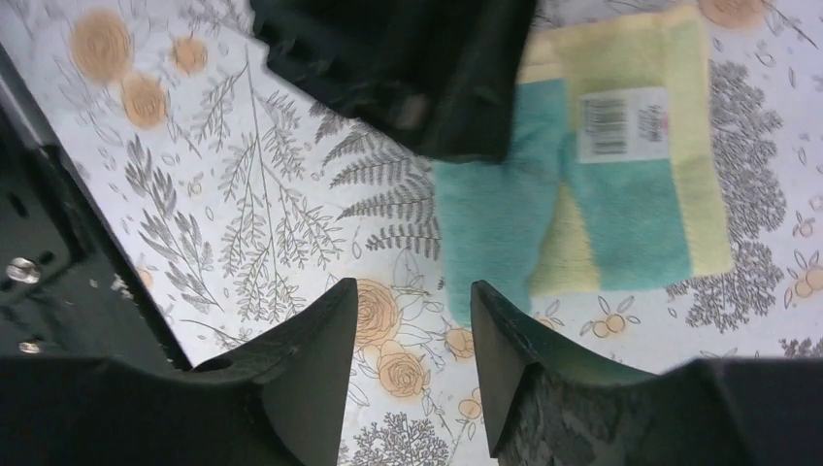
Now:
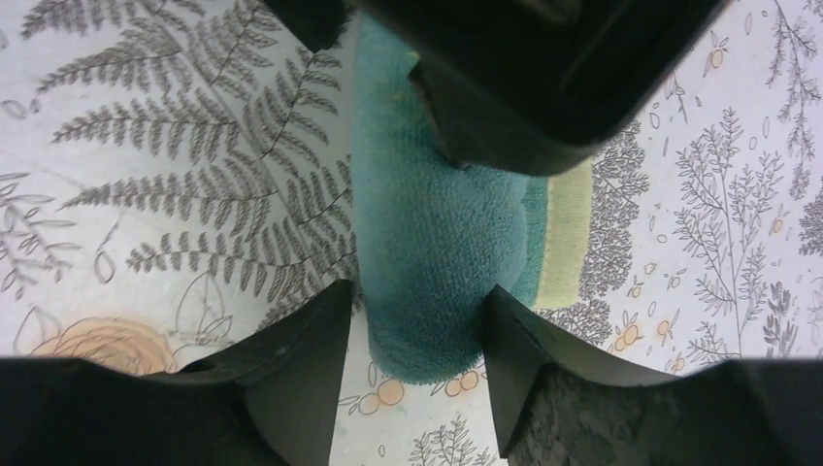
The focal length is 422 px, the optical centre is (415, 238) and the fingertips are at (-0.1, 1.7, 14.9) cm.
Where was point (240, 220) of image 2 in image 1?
[419, 214]
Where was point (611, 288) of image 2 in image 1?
[765, 229]
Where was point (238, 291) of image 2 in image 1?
[424, 258]
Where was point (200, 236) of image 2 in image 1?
[399, 226]
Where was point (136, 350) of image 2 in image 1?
[376, 298]
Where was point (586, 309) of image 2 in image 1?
[736, 252]
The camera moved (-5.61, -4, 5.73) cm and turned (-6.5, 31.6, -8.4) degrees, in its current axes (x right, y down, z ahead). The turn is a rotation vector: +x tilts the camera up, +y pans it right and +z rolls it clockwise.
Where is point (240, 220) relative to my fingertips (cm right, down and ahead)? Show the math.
In image 1: (419, 214)
Lens distortion: small
With the camera's turn undone = (419, 214) rotated by (6.5, -31.6, 8.4) degrees = (168, 138)
Shift in y = 138 - 220 = -82 px
Pixels from centre = 138 - 238 = -100 px
Depth = (focal length * move down - pixels from centre * move ahead) / shift = (422 * (-4) - (-100) * 5.73) / (-82) = (-1688 - (-573)) / (-82) = -1115 / (-82) = 13.6 cm
Right of the camera = (x - centre x) * depth / focal length = (240 - 415) * 13.6 / 422 = -5.6 cm
Down from the camera = (y - centre y) * depth / focal length = (220 - 238) * 13.6 / 422 = -0.6 cm
From the fingertips = (right, down, depth) - fingertips = (-5.6, -0.6, 13.6) - (-0.1, 1.7, 14.9) = (-5.5, -2.3, -1.3) cm
If I closed now, would that point be between the fingertips? no
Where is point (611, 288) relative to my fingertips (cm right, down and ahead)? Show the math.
In image 1: (765, 229)
Lens distortion: small
With the camera's turn undone = (765, 229) rotated by (6.5, -31.6, 8.4) degrees = (477, 212)
Shift in x = 477 - 611 = -134 px
Pixels from centre = 477 - 415 = 62 px
Depth = (focal length * move right - pixels from centre * move ahead) / shift = (422 * (-5.61) - 62 * 5.73) / (-134) = (-2367.42 - 355.26) / (-134) = -2722.68 / (-134) = 20.3 cm
Right of the camera = (x - centre x) * depth / focal length = (611 - 415) * 20.3 / 422 = 9.4 cm
Down from the camera = (y - centre y) * depth / focal length = (288 - 238) * 20.3 / 422 = 2.4 cm
From the fingertips = (right, down, depth) - fingertips = (9.4, 2.4, 20.3) - (-0.1, 1.7, 14.9) = (9.5, 0.7, 5.4) cm
If I closed now, would that point be between the fingertips? no
